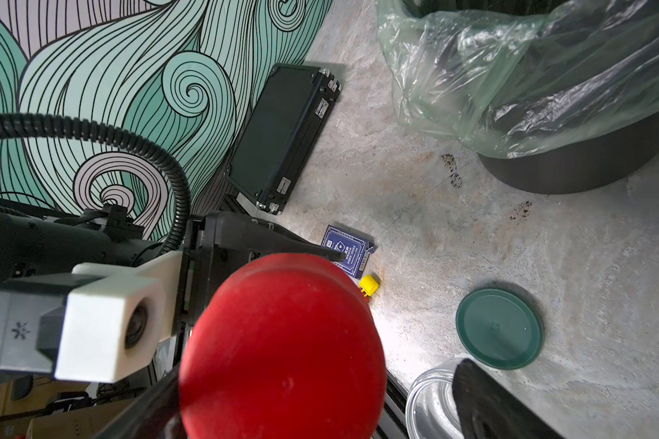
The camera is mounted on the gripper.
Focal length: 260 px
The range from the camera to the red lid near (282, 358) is 8 cm.
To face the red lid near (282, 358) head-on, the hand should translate 1 cm left and 2 cm up.
